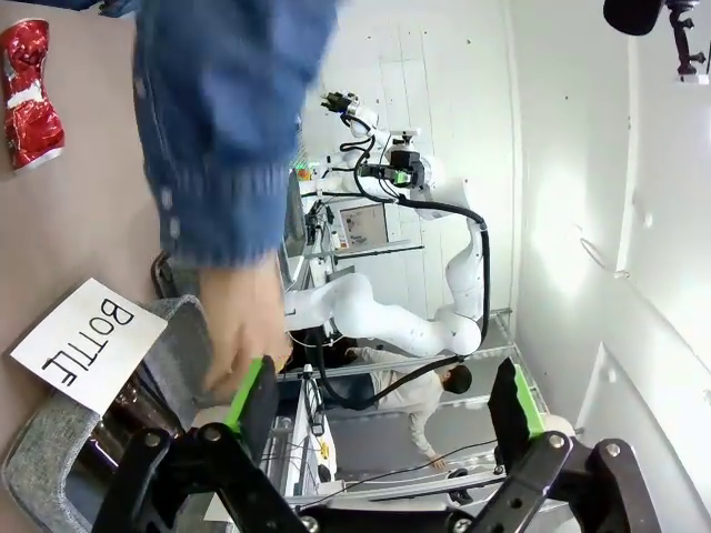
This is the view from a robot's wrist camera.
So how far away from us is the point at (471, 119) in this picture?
3.25 m
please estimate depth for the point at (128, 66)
0.44 m
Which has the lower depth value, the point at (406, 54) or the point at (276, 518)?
the point at (276, 518)
